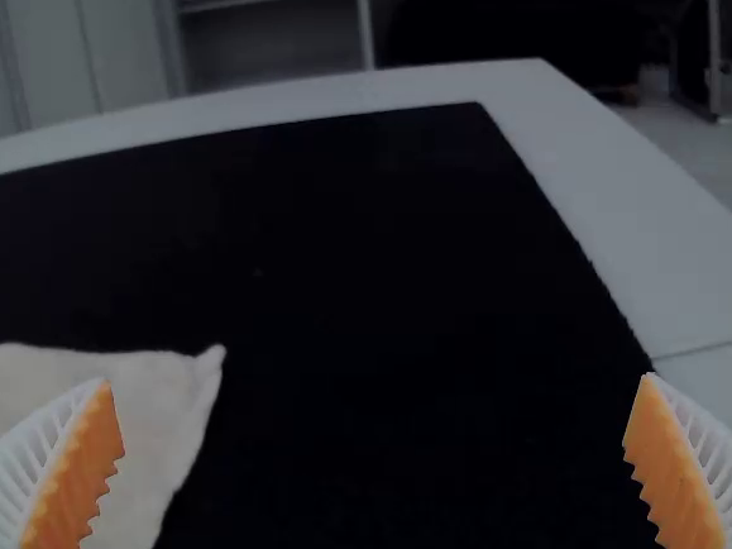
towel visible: true
